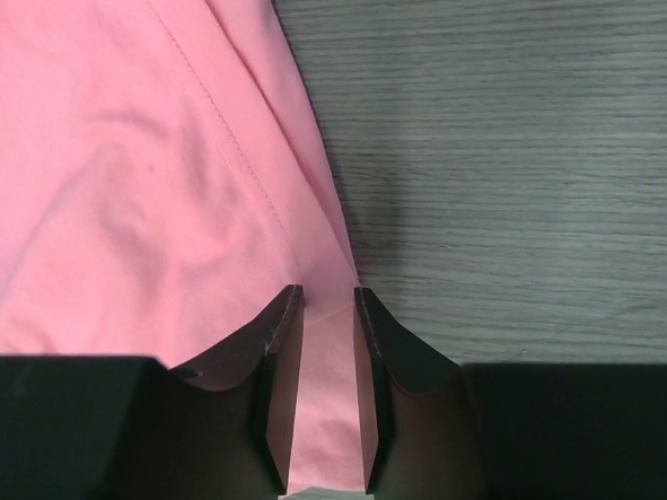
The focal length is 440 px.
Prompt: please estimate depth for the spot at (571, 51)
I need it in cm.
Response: about 12.8 cm

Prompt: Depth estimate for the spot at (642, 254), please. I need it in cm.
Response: about 14.1 cm

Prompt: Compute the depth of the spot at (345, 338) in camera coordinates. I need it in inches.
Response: about 6.5 in

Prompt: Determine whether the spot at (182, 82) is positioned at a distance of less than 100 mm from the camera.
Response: no

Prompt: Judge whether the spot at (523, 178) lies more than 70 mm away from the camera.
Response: yes

